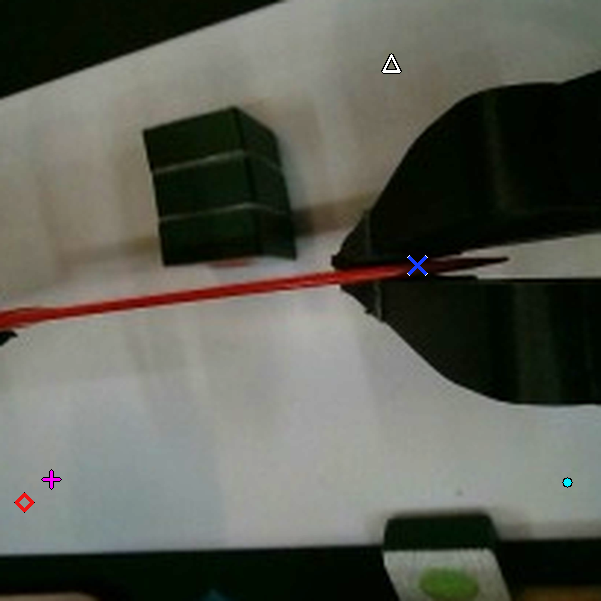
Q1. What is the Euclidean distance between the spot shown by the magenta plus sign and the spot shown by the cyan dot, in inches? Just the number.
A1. 8.1

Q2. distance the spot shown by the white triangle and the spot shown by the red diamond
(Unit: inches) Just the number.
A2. 11.0

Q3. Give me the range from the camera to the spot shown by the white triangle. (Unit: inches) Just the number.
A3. 7.8

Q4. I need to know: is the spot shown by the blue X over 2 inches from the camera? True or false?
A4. True.

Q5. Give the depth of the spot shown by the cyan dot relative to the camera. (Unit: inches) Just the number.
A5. 7.6

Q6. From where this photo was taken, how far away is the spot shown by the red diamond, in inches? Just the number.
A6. 10.5

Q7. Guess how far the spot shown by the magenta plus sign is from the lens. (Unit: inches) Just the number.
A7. 10.3

